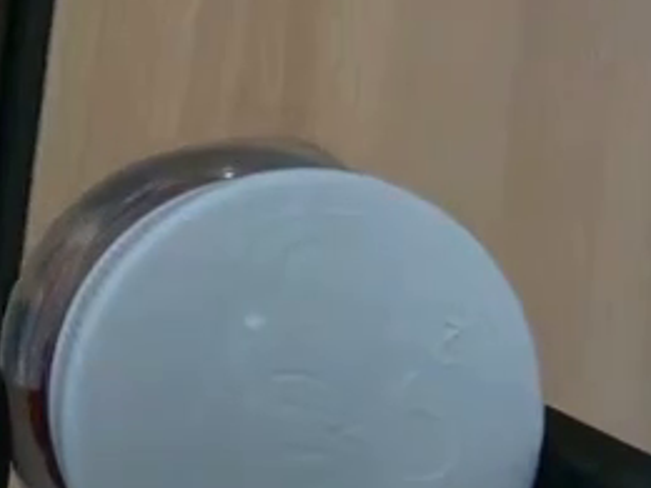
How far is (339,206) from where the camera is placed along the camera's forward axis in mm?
80

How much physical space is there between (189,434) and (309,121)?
0.14 m

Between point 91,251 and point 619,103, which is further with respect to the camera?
point 619,103

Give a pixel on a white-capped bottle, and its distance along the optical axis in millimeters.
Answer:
[276, 416], 77 millimeters

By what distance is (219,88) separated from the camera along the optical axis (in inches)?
8.04

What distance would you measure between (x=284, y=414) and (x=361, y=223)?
2.0 cm

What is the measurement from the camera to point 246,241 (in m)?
0.08

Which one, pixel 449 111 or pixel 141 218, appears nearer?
pixel 141 218

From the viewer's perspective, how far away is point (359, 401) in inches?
3.13

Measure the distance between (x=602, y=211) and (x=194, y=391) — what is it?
153 mm

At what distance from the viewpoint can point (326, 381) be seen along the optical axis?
0.08 metres

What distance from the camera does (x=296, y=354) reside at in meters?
0.08

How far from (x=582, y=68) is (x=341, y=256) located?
14.7 centimetres

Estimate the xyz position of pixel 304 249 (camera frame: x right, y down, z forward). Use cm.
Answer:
(-0.2, 0.1, 7.9)

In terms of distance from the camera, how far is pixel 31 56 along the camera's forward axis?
0.708ft

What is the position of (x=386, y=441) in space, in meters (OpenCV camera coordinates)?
(0.006, 0.019, 0.080)

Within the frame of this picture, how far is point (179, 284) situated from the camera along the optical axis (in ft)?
0.24

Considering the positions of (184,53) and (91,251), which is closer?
(91,251)
